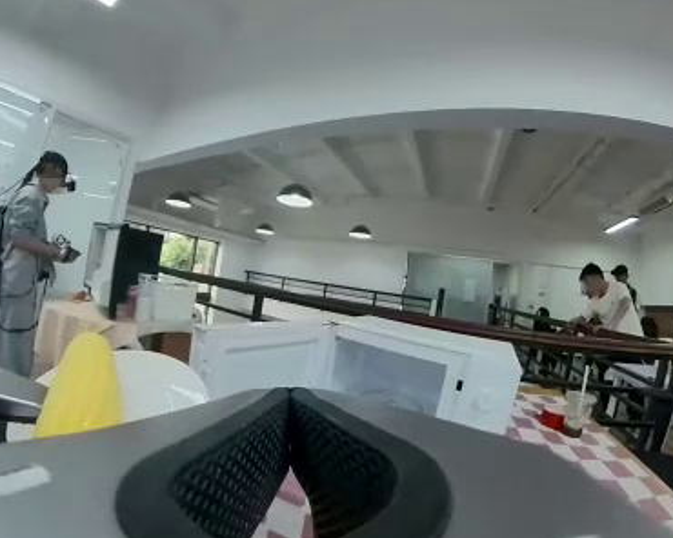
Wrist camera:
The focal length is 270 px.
what is distance of point 453,84 to the camera
[feet] 4.7 feet
Say the depth of point 239,55. [feet] 7.0 feet
At what distance from the camera does point 455,208 appear, in feet? 17.8 feet
How much farther off is point 266,64 than point 513,378, in feet? 5.0 feet
